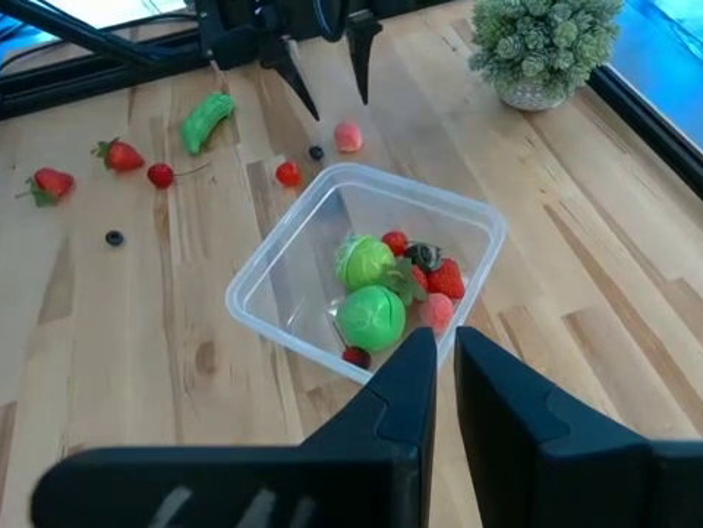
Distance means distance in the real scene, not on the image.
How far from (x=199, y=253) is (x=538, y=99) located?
15.73 inches

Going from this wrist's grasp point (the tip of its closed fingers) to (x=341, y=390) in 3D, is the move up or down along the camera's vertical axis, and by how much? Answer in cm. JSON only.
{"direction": "down", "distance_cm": 8.1}

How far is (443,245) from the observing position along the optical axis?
0.445 meters

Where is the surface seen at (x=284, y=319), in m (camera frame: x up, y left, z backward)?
(-0.048, 0.057, -0.424)

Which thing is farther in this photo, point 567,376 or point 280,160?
point 280,160

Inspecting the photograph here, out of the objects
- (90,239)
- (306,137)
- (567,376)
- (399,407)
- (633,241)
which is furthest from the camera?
(306,137)

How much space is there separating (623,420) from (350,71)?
53.2 centimetres

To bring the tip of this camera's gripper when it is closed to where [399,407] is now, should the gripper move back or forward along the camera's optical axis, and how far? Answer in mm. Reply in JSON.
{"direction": "back", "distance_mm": 40}

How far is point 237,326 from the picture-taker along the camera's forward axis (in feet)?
1.409

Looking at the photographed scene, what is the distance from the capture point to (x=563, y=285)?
0.404 metres

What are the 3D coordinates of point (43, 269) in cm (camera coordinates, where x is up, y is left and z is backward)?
(-0.5, 30.9, -50.8)

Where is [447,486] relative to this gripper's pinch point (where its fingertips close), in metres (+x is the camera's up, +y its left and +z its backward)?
(-0.137, -0.047, -0.221)

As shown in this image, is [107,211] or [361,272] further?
[107,211]

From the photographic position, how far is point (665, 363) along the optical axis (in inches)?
13.76

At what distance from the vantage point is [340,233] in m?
0.470

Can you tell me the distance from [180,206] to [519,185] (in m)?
0.362

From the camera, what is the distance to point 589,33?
1.446ft

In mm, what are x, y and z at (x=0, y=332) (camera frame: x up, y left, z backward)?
(-63, 321, -467)

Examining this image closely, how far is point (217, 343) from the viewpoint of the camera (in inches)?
16.65

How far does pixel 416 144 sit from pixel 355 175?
11.5cm

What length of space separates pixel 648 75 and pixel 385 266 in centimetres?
209.9

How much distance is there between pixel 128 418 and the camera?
39.5 centimetres

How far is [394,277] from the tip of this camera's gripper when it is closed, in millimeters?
289

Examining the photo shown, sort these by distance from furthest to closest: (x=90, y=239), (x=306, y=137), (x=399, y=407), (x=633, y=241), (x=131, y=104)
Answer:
(x=131, y=104) > (x=306, y=137) > (x=90, y=239) > (x=633, y=241) > (x=399, y=407)

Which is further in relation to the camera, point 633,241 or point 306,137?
point 306,137

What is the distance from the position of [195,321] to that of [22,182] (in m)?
0.331

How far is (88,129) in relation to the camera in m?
0.647
